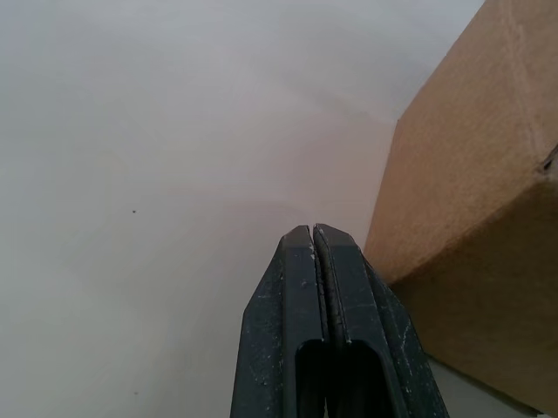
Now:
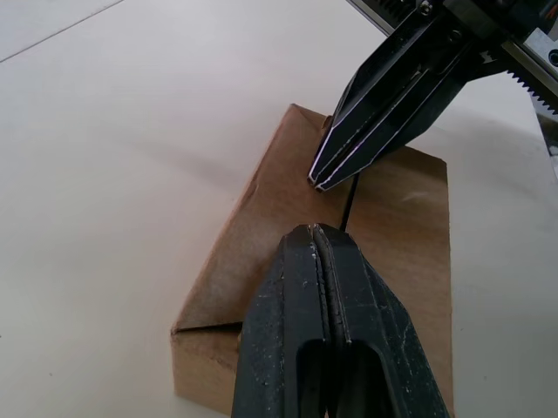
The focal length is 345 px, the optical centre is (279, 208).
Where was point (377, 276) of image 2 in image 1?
on the gripper
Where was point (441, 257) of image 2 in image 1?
moved
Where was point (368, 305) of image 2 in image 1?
on the gripper
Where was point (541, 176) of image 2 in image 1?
out of view
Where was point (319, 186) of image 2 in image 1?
moved
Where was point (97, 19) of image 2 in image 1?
out of view
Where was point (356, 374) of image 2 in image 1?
on the gripper
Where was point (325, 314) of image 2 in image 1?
on the gripper
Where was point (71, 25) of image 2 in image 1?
out of view
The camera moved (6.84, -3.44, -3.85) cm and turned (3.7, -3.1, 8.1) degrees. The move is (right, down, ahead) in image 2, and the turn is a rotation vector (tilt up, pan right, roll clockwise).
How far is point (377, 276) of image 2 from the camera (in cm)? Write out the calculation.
Same point in image 1: it moves with the camera, so can't triangulate
Estimated depth ≈ 7.0 cm
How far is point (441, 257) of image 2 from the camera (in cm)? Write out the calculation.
Same point in image 1: it moved, so can't triangulate
Estimated depth ≈ 11.0 cm
